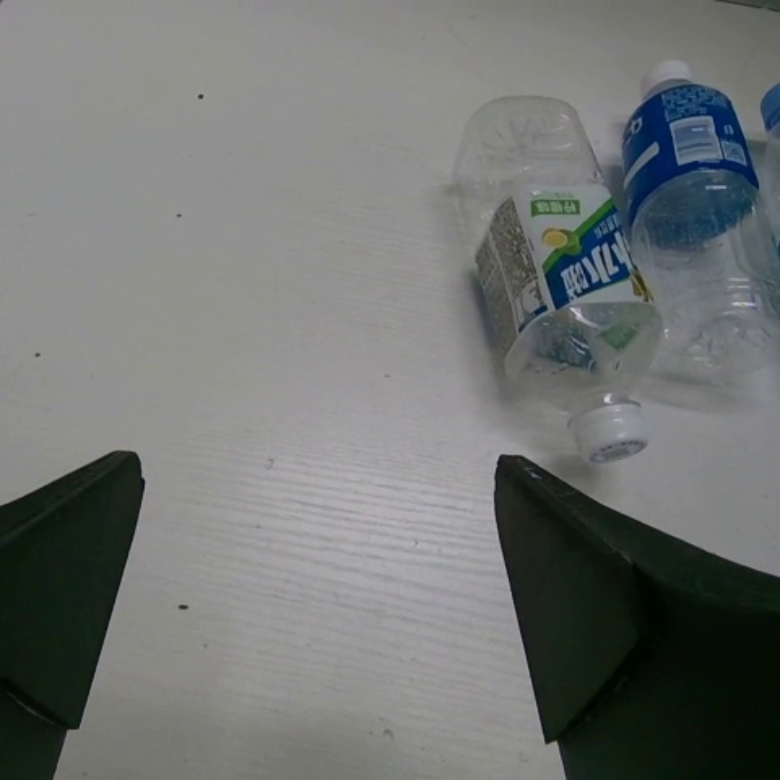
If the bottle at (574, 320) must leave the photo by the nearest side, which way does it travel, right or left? Right.
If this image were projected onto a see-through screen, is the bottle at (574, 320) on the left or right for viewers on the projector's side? Right.
